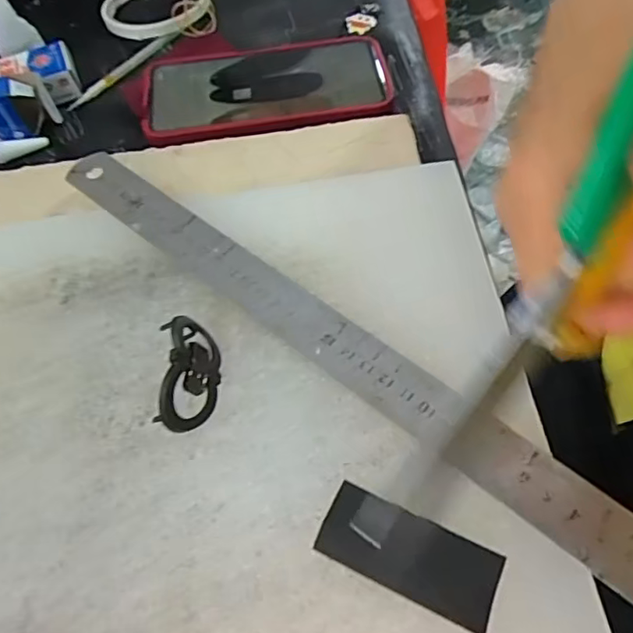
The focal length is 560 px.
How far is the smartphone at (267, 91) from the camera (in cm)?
38.2
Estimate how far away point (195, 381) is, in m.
0.213
